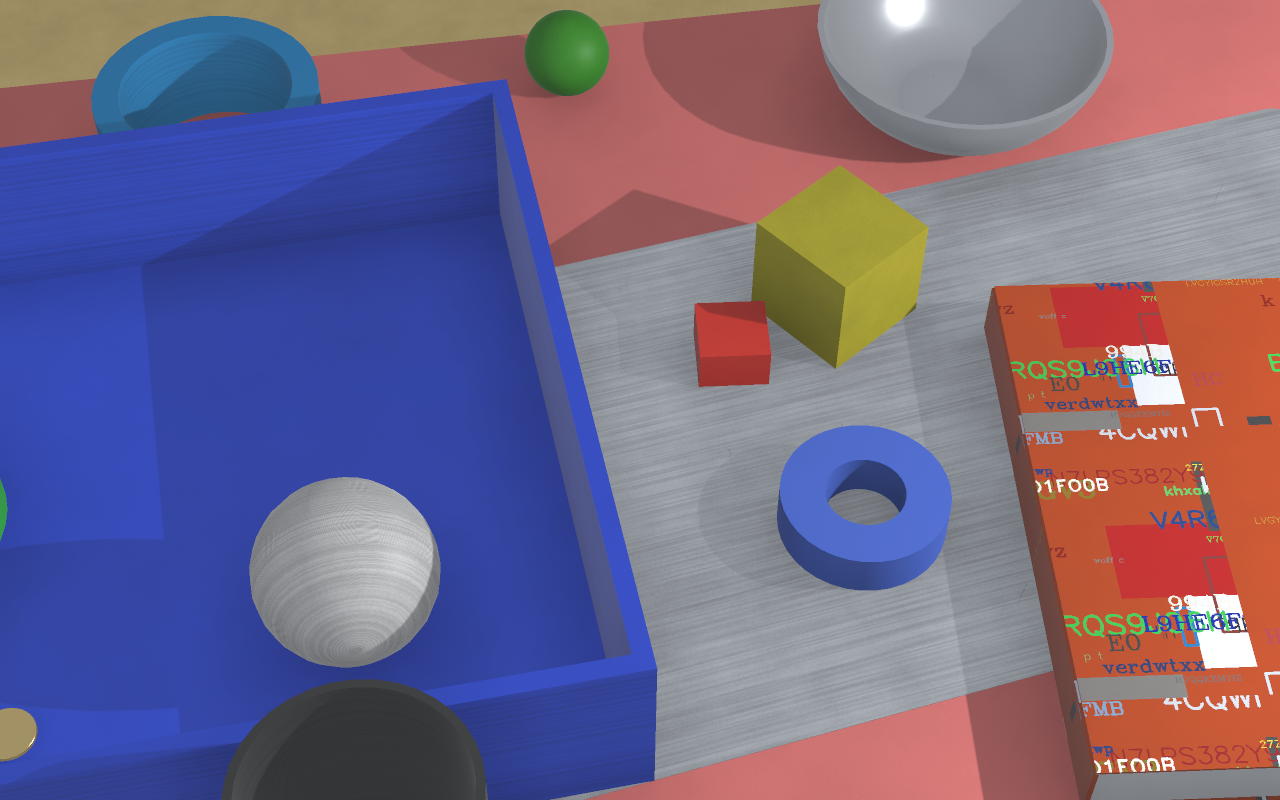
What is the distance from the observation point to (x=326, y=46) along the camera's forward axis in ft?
7.68

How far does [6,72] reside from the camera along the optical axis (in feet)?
7.57

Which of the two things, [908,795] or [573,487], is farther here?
[573,487]

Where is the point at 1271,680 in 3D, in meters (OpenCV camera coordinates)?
(0.228, 0.101, 0.761)

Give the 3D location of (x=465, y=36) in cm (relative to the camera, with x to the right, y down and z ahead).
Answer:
(-19.5, -40.6, 235.3)

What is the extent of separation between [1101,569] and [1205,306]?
0.15 m

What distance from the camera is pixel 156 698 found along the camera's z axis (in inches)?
30.68

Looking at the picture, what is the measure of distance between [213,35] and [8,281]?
0.14 metres

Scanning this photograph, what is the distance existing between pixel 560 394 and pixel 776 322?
13.6 centimetres

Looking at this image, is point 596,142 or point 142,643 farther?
point 596,142

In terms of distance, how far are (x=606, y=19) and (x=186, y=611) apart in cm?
165.5

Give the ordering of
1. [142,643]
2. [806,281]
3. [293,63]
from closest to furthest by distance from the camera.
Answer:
[142,643]
[806,281]
[293,63]

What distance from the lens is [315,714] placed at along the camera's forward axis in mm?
669

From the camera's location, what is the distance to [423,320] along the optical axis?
0.90m

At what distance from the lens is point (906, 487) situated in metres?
0.82

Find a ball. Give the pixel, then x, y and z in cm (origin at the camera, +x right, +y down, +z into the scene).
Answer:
(566, 53), at (-3.4, -15.9, 96.6)

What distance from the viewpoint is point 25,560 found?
81.9 centimetres

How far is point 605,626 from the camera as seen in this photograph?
776mm
